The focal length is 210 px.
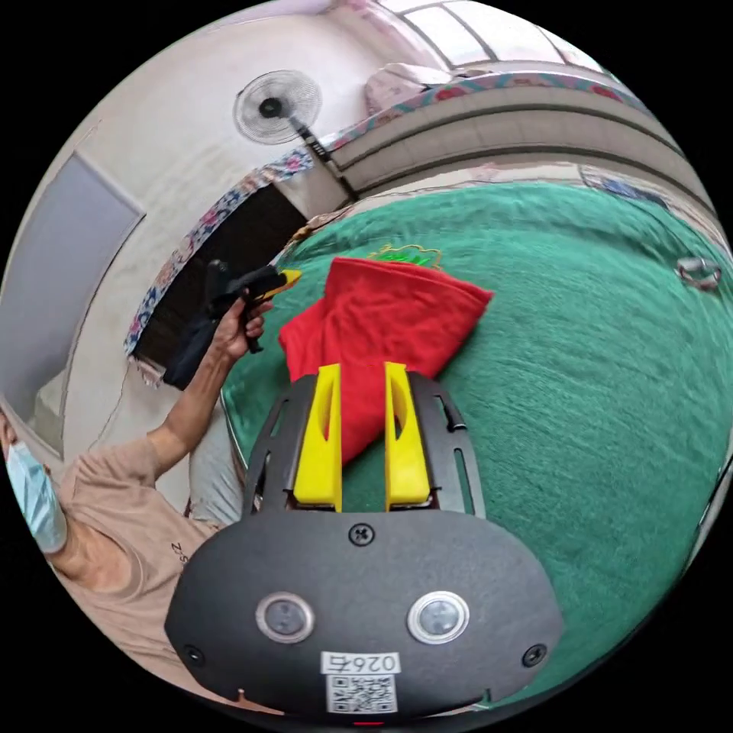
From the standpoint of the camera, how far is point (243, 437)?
381mm

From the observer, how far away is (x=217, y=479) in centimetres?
37.2

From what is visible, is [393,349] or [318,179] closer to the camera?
[393,349]

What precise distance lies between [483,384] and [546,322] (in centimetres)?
9.5

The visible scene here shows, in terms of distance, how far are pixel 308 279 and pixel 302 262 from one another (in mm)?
243

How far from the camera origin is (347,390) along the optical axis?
0.237 meters

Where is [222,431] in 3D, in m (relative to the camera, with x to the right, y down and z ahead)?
(-0.340, 0.140, 0.420)

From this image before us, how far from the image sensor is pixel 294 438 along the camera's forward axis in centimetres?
7.6

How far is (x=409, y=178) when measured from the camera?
39.40 inches

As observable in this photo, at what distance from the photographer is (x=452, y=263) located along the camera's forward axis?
0.282m

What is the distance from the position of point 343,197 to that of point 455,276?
163.1 centimetres

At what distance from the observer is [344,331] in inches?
11.12

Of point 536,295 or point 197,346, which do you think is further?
point 197,346

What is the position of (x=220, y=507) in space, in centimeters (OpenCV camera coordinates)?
(-33.7, 30.9, 35.8)

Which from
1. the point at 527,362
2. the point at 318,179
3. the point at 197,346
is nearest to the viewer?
the point at 527,362

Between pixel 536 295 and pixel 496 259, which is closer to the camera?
pixel 536 295

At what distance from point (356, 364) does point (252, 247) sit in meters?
1.245

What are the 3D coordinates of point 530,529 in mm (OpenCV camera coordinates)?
(124, 121, 108)

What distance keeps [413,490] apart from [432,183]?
77.5 centimetres

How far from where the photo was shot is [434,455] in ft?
0.230

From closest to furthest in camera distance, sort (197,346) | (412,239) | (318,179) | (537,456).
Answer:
(537,456) → (412,239) → (197,346) → (318,179)

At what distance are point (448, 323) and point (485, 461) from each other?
132mm

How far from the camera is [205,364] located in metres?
0.337
